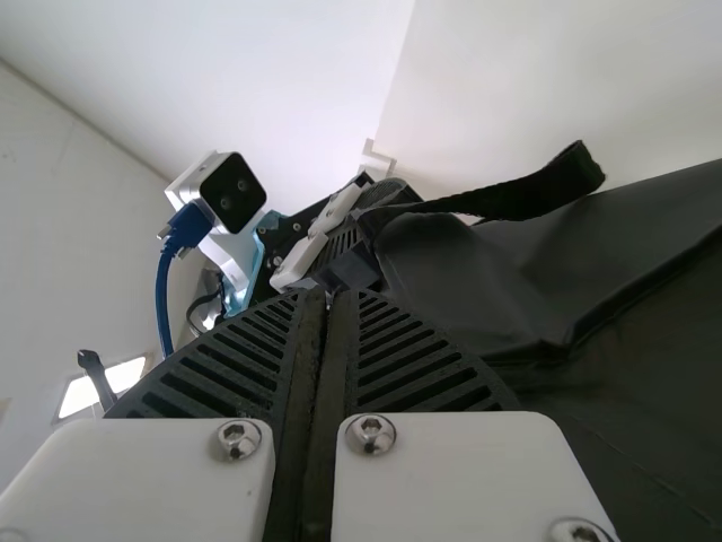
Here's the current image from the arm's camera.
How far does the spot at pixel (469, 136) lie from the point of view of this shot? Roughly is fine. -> 26 in
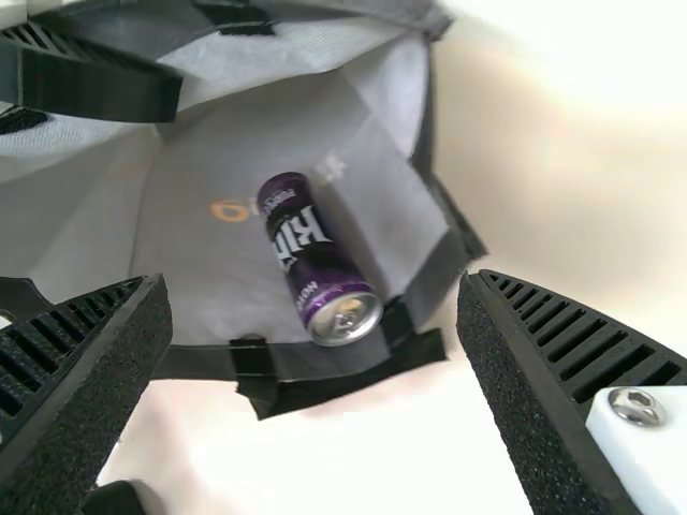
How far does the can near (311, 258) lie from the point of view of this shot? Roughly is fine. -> 12 in
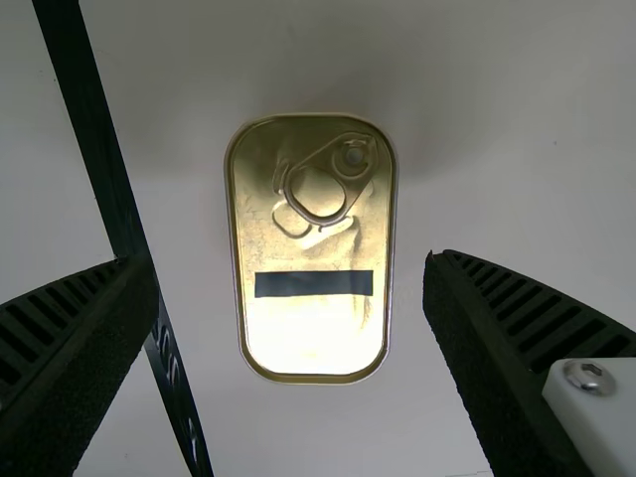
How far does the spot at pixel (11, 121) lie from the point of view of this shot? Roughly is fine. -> 7 in
